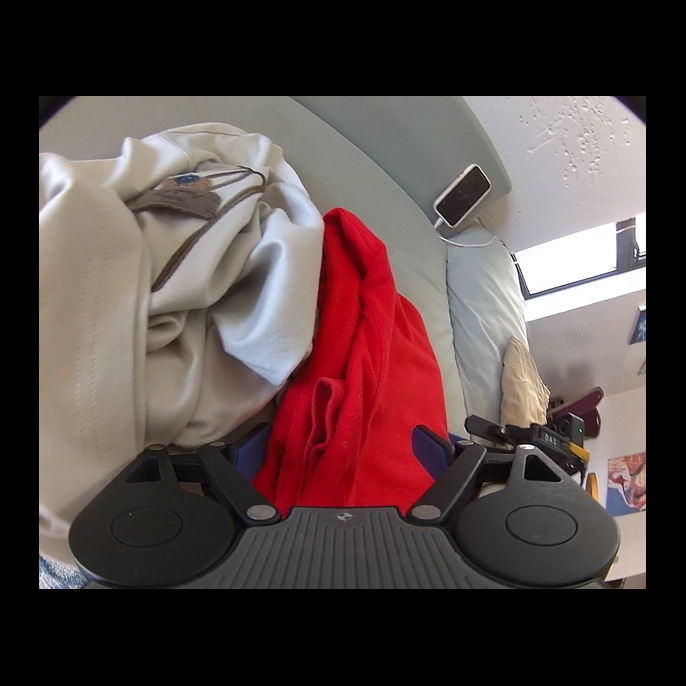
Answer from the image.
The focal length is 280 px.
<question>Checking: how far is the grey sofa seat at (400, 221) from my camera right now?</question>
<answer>422 mm</answer>
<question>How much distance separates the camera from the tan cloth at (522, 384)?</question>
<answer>460 mm</answer>
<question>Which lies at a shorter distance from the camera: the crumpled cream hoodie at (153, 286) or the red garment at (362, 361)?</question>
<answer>The crumpled cream hoodie</answer>
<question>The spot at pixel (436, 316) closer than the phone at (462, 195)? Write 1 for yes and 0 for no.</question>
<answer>1</answer>
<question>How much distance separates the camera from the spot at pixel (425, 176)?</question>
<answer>479 mm</answer>
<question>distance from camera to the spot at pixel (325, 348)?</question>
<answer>152 mm</answer>
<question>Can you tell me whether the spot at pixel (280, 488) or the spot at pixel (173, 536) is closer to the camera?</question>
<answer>The spot at pixel (173, 536)</answer>
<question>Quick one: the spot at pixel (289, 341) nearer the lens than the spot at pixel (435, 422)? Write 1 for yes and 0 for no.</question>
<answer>1</answer>
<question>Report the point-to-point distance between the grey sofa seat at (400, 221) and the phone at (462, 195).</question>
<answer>238 mm</answer>
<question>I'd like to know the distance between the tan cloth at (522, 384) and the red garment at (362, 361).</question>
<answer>450 mm</answer>
